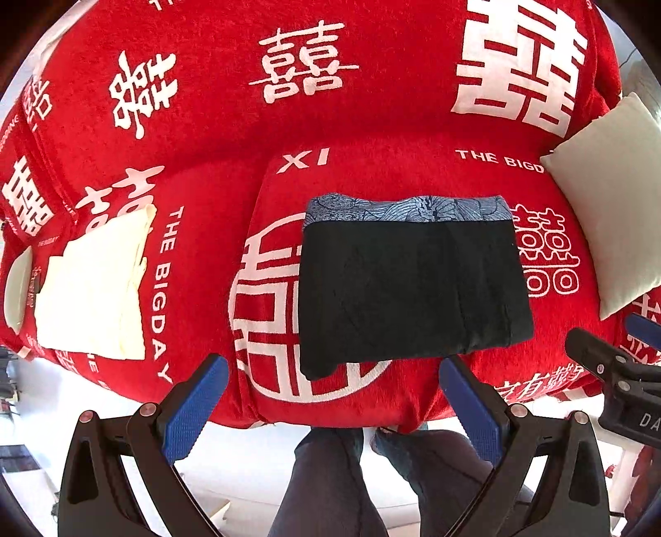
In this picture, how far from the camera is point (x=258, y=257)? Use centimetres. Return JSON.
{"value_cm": 40.5}
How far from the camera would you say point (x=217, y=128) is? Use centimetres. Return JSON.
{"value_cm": 40.3}
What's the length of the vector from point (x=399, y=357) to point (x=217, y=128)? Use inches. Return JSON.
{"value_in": 20.0}
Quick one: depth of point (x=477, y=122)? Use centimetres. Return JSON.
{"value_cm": 38.2}
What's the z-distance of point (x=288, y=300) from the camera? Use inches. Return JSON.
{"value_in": 14.1}
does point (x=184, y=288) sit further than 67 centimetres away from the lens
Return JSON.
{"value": false}
